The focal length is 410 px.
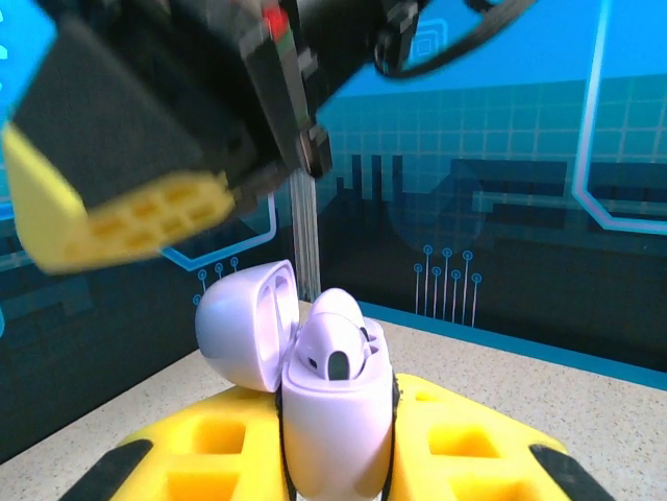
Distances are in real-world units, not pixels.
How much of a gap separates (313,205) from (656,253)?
58.3cm

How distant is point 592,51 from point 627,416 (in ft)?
1.548

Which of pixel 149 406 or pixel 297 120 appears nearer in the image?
pixel 297 120

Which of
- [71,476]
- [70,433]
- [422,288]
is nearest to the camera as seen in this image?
[71,476]

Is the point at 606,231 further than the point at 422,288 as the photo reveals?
No

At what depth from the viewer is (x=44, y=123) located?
0.345 ft

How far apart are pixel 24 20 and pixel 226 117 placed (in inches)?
20.14

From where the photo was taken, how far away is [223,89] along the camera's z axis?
0.106 metres

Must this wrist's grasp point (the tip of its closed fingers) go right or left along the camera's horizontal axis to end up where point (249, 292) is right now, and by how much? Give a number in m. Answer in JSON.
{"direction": "left", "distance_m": 0.018}

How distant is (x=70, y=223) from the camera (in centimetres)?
10.4

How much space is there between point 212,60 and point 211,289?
0.057 m

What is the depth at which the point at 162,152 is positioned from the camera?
0.102 metres

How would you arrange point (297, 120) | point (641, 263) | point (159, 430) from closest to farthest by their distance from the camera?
point (159, 430) → point (297, 120) → point (641, 263)

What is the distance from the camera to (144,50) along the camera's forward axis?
110 mm

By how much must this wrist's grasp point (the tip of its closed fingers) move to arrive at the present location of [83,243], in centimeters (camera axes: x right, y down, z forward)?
(-7.3, -3.6, 2.2)

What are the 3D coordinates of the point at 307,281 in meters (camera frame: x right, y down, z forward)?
(-0.057, 0.070, 0.908)

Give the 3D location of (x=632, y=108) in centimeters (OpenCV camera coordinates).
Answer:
(39.2, -18.6, 52.7)

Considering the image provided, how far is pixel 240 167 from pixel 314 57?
40 millimetres

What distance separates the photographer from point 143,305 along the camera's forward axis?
0.607 m

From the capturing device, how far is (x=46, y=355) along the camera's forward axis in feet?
1.650

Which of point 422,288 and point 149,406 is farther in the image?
point 422,288

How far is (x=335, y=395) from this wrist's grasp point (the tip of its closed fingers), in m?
0.026

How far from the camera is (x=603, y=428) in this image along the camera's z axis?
1.582 feet

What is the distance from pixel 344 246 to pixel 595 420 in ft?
1.698

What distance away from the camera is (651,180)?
0.537 m

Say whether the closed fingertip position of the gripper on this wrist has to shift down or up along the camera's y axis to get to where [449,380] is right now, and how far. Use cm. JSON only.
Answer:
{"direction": "down", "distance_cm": 15.5}

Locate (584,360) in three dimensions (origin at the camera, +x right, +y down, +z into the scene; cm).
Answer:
(39.2, 17.3, 62.8)
